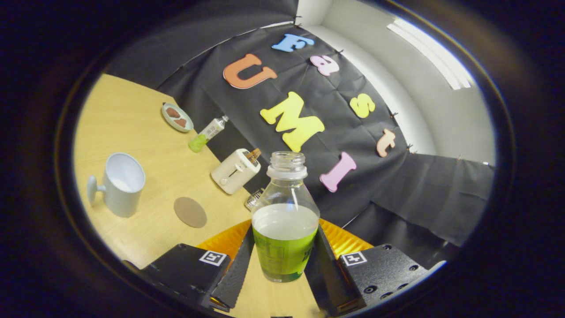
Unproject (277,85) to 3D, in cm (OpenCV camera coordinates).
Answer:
(-5.4, -54.5, 75.9)

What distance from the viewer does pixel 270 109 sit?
0.773 m

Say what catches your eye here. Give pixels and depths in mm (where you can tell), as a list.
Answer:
- wooden table (132, 128)
- plate (177, 117): 493 mm
- round brown coaster (190, 212): 287 mm
- cream toaster (235, 171): 482 mm
- pale blue-white cup (120, 183)

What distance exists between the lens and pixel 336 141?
0.875 meters

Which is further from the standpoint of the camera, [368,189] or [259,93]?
[368,189]

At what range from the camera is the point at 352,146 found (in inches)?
34.96

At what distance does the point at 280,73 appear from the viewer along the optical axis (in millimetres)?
748

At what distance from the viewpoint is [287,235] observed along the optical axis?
0.095m

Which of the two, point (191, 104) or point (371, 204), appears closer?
point (191, 104)

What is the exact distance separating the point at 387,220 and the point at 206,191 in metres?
1.041

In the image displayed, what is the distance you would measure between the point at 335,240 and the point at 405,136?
4.662 feet

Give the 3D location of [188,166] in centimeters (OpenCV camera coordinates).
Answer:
(-36.5, 1.9, 43.6)

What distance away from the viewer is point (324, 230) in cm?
11.1

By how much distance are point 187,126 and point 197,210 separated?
0.461 meters

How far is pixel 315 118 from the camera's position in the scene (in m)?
0.840

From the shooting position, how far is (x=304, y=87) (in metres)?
0.791

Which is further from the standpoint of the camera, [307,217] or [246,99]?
[246,99]

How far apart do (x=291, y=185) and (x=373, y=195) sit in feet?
3.670
